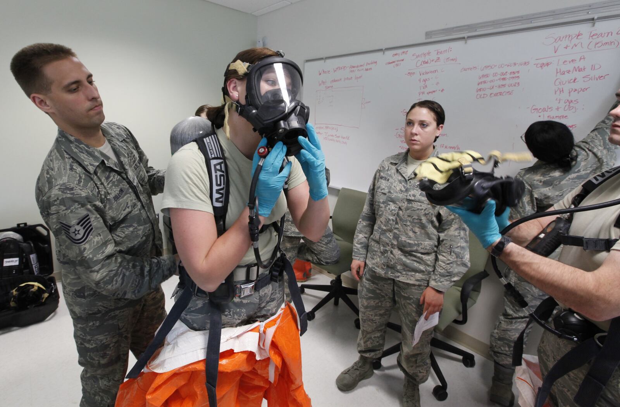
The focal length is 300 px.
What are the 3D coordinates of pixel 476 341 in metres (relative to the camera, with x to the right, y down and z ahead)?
(1.26, 1.04, 2.29)

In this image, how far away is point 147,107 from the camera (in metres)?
3.26

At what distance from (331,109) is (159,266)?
2.40 m

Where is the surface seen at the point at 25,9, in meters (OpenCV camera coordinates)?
(-2.35, -1.60, 2.51)

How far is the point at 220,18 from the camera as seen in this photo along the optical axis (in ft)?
11.6

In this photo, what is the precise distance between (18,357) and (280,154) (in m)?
2.59

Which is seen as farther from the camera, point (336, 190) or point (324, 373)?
point (336, 190)

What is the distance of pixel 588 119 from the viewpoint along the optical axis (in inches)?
67.5

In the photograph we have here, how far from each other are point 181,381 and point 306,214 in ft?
2.07

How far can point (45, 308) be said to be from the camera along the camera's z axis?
2432 mm

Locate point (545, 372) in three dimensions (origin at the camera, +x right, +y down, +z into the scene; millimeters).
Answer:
(861, 620, 1113)

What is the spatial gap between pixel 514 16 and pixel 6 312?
162 inches

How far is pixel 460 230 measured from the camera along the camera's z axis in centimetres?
161

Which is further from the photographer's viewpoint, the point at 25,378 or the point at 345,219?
the point at 345,219

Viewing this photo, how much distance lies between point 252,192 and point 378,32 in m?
2.41

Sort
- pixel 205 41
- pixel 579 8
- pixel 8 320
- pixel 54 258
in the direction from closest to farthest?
pixel 579 8 → pixel 8 320 → pixel 54 258 → pixel 205 41

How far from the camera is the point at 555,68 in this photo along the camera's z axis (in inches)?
70.5

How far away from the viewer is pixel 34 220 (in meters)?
2.85

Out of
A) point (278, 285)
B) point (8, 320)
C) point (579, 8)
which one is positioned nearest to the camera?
point (278, 285)

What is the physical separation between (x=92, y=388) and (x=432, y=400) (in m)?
1.84

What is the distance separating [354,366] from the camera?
2.02 metres

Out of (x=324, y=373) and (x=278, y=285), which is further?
(x=324, y=373)

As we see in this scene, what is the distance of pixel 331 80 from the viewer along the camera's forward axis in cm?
302
